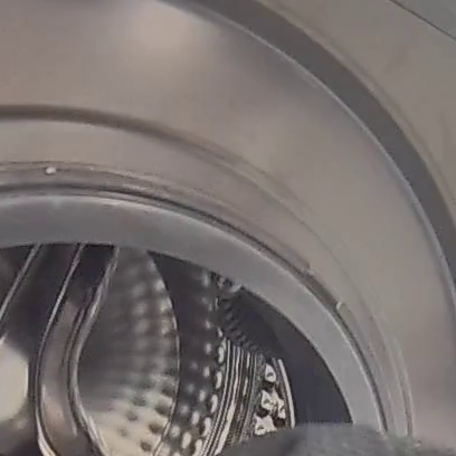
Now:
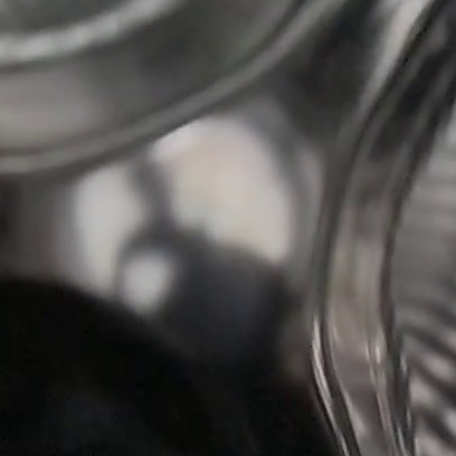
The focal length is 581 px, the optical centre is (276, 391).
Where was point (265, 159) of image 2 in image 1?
[4, 366]
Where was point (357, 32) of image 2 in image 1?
[35, 303]
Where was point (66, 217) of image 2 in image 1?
out of view
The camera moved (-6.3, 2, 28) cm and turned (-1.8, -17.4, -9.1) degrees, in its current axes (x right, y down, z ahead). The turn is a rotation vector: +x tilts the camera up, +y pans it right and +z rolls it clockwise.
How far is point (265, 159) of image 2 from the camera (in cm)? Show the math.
Match in image 1: (4, 366)
Lens distortion: too large to triangulate
Estimated depth ≈ 17.9 cm
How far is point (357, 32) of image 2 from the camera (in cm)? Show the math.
Match in image 1: (35, 303)
Lens distortion: too large to triangulate
Estimated depth ≈ 17.2 cm
